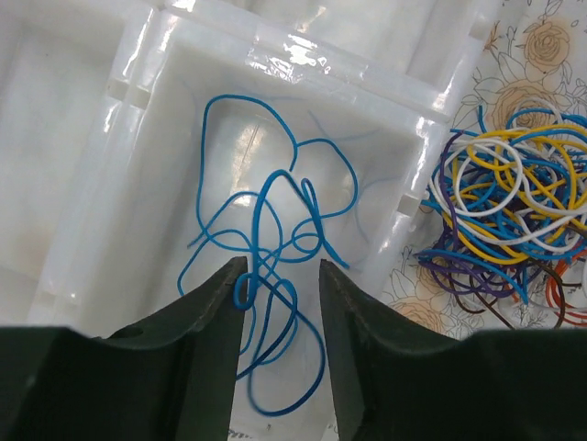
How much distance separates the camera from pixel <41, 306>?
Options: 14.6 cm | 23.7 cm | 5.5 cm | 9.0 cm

14.6 cm

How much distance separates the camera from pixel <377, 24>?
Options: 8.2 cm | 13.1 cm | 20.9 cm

20.9 cm

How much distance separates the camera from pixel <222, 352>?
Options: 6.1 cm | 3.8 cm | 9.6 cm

9.6 cm

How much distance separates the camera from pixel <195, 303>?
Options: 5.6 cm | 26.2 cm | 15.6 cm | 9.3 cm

9.3 cm

